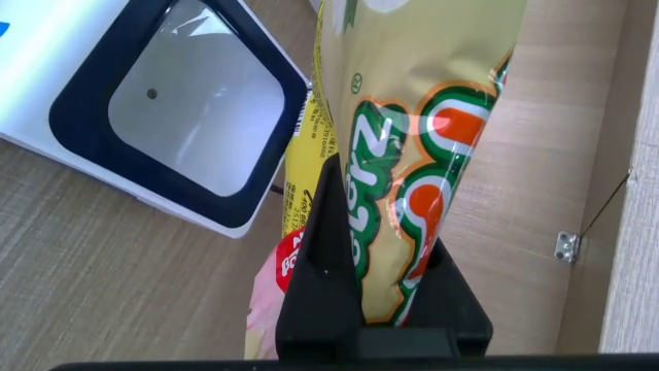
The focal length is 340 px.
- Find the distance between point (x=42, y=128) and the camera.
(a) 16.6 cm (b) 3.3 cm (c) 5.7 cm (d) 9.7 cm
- (d) 9.7 cm
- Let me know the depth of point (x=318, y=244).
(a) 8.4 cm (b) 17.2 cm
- (a) 8.4 cm
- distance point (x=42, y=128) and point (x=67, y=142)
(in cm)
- 0.7 cm
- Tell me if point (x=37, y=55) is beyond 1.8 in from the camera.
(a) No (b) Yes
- (b) Yes
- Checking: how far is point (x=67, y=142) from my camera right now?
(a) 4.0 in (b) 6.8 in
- (a) 4.0 in
